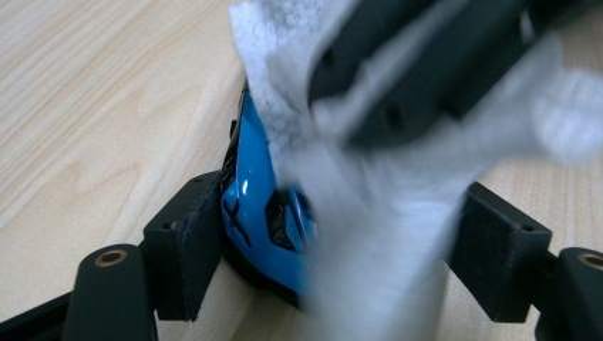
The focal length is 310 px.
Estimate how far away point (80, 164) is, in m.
0.12
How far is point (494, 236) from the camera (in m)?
0.06
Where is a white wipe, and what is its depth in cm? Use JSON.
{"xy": [384, 195], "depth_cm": 6.3}
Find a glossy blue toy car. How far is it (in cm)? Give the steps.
Location: (269, 223)
Opposite edges: (255, 109), (277, 290)
Size in the image = sqrt((277 - 255)^2 + (290 - 109)^2) = 182 px
True size ≈ 5.0 cm
Depth = focal length * true size / size in the image = 310 * 5.0 / 182 = 8.5 cm
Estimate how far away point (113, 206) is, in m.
0.11
